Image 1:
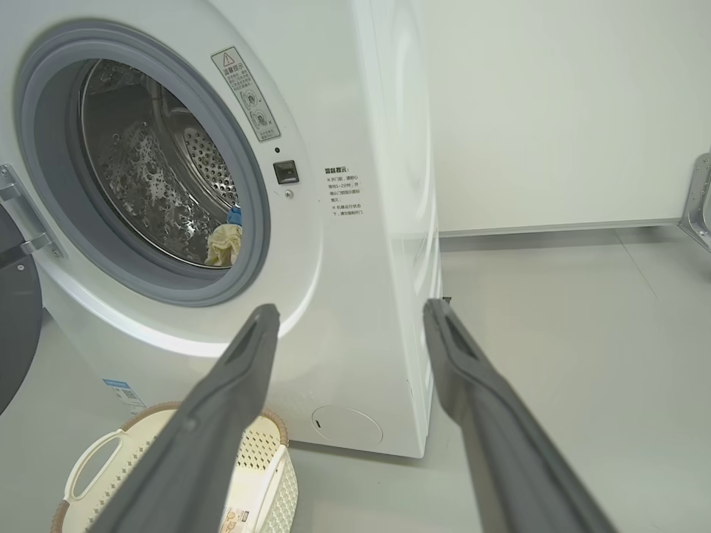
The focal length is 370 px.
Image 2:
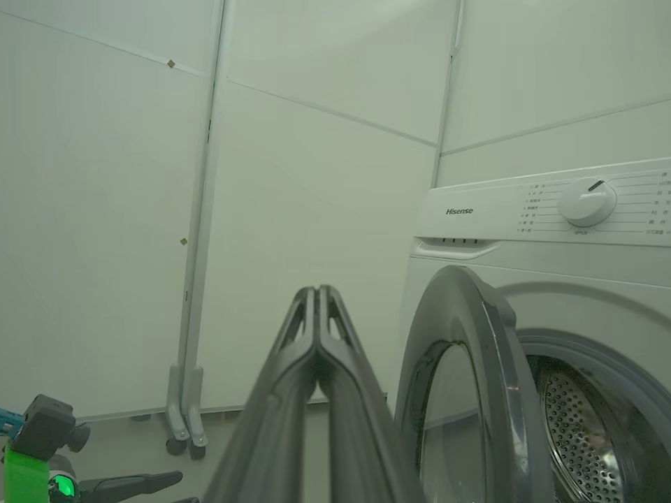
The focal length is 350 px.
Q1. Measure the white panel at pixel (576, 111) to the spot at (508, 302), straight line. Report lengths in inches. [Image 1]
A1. 17.5 inches

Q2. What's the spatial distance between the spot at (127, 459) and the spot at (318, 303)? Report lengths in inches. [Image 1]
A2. 16.0 inches

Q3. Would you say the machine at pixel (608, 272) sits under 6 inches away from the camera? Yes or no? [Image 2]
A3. no

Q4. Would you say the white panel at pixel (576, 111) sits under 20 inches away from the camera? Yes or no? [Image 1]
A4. no

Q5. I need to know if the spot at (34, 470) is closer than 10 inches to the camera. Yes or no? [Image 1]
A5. no

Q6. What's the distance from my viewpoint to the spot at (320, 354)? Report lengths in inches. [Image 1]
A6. 17.7 inches

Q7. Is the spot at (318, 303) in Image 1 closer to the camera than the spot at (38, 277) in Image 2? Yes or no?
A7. yes

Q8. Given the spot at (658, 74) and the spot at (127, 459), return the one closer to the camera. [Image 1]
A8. the spot at (127, 459)

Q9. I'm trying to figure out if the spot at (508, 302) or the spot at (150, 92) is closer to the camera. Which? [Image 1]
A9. the spot at (150, 92)

